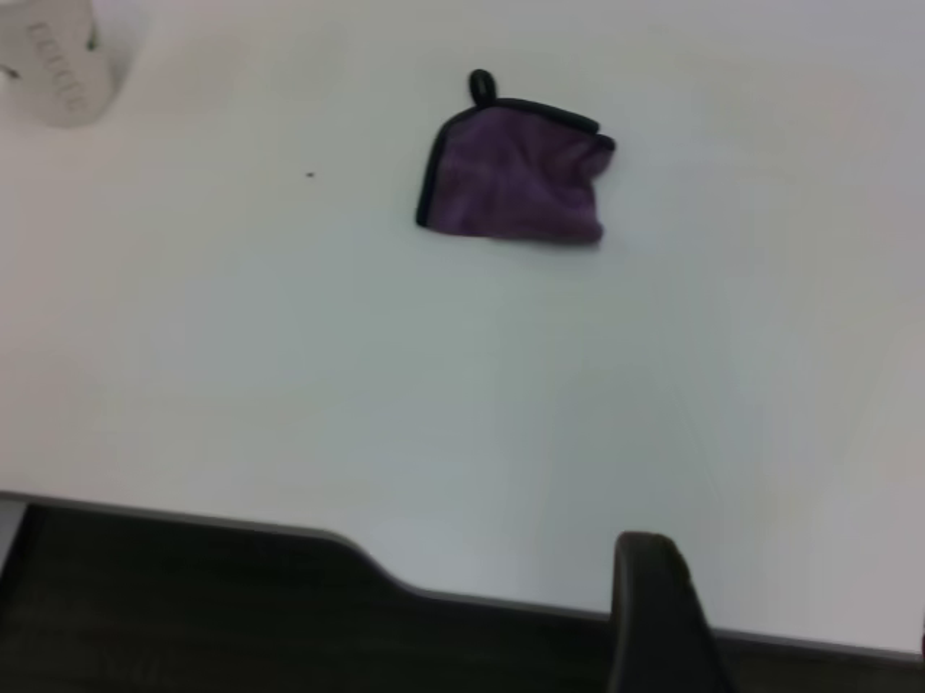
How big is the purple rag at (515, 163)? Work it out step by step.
Actual size ≈ 10.7 cm
Edge pixels: (436, 145), (592, 182)
Size in pixels = √((592 - 436)² + (182 - 145)²) = 160 px
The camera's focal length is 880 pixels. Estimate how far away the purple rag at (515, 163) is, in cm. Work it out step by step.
Depth = focal length × actual size / size in pixels = 880 × 10.7 / 160 = 58.9 cm
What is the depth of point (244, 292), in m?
0.549
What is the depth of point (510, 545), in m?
0.468
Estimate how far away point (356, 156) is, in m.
0.599
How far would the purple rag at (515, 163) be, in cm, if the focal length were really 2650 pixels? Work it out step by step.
Depth = focal length × actual size / size in pixels = 2650 × 10.7 / 160 = 177.2 cm
